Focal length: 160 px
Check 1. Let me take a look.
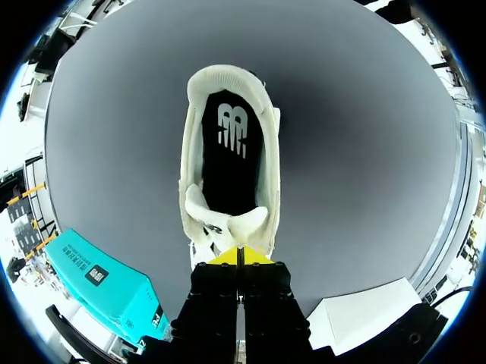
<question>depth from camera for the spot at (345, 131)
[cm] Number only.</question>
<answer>17.6</answer>
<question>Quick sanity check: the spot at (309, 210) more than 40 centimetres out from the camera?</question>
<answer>no</answer>
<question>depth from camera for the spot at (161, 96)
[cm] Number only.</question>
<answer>18.3</answer>
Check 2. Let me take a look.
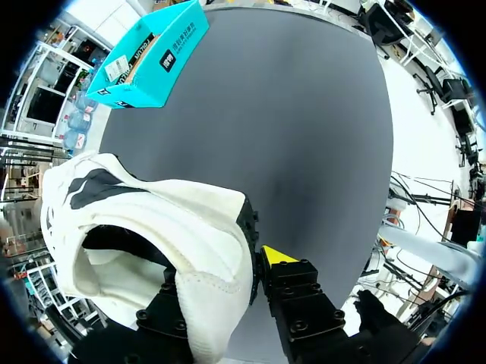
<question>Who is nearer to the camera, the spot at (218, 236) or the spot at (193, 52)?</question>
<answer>spot at (218, 236)</answer>
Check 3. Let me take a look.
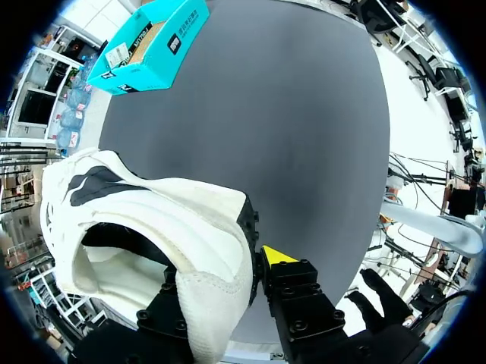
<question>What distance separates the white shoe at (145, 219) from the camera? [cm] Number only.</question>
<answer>7.0</answer>
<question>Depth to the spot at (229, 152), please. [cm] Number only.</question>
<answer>37.5</answer>
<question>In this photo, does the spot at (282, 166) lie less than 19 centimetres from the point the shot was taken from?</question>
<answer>no</answer>
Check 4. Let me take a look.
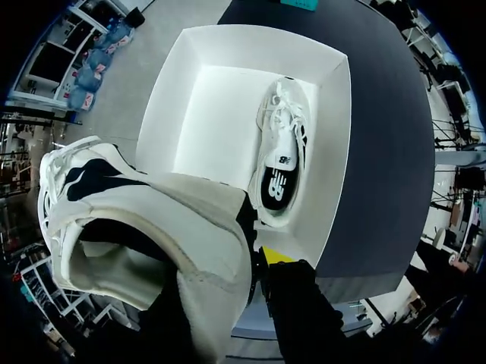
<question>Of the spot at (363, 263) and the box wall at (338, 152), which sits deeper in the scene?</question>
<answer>spot at (363, 263)</answer>
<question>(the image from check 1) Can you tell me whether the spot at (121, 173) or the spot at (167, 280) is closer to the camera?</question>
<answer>spot at (121, 173)</answer>
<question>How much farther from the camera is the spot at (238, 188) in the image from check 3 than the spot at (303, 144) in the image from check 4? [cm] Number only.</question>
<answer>13.0</answer>
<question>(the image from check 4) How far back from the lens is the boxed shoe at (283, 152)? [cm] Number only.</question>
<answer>24.7</answer>
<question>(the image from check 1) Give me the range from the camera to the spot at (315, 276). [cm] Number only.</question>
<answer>24.5</answer>
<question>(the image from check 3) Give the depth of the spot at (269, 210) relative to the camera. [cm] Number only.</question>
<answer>38.0</answer>
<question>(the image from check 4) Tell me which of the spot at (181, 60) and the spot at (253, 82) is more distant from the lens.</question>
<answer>spot at (253, 82)</answer>
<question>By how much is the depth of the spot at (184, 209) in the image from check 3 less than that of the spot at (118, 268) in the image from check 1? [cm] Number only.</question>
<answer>18.2</answer>
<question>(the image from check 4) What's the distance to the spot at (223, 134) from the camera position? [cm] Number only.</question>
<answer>33.0</answer>
